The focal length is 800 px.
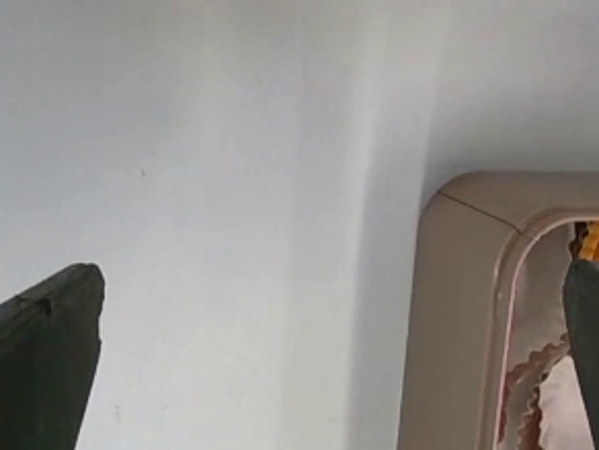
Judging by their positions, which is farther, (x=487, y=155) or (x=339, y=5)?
(x=487, y=155)

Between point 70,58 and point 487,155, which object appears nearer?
point 70,58

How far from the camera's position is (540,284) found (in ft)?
0.91

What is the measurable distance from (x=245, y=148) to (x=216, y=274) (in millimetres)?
41

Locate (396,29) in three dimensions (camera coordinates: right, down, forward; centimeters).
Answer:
(3.2, -6.4, 25.9)

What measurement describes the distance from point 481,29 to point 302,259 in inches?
3.89

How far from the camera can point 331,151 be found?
0.26 meters

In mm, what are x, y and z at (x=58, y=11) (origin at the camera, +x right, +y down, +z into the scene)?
(-69, -61, 229)

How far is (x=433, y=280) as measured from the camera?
26.6cm

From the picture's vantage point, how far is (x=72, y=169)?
9.47 inches

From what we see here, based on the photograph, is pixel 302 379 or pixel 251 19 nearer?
pixel 251 19

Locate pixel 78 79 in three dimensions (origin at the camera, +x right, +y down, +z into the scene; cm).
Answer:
(-6.4, -4.3, 23.5)

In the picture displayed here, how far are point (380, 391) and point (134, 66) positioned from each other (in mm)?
141

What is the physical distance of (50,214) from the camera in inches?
9.52

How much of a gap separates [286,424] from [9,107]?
0.14 metres

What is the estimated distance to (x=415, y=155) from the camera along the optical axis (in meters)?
0.27

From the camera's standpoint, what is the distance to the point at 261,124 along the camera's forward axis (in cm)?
25.4

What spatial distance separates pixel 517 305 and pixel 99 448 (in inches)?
5.82

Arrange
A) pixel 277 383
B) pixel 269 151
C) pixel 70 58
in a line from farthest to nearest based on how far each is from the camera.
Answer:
1. pixel 277 383
2. pixel 269 151
3. pixel 70 58

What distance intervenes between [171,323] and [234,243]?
33 mm

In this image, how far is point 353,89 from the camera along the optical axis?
0.26 metres

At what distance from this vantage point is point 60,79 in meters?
0.23

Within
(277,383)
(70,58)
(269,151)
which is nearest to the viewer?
(70,58)
